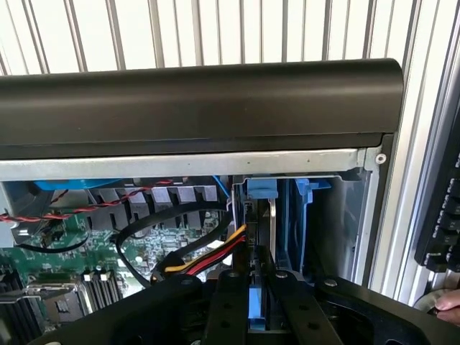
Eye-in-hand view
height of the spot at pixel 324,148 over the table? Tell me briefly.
Relative to the table, the height of the spot at pixel 324,148 is 17.6 cm.

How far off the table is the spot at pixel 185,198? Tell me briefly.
Measured up from the table, the spot at pixel 185,198 is at 10.3 cm.

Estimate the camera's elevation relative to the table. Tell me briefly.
The camera is 30.4 cm above the table.

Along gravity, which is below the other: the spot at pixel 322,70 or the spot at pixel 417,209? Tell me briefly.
The one that's lower is the spot at pixel 417,209.

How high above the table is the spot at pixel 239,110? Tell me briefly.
Measured up from the table, the spot at pixel 239,110 is at 17.7 cm.

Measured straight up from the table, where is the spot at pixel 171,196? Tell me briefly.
Relative to the table, the height of the spot at pixel 171,196 is 10.3 cm.

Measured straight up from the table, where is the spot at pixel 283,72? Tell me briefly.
Relative to the table, the height of the spot at pixel 283,72 is 17.2 cm.

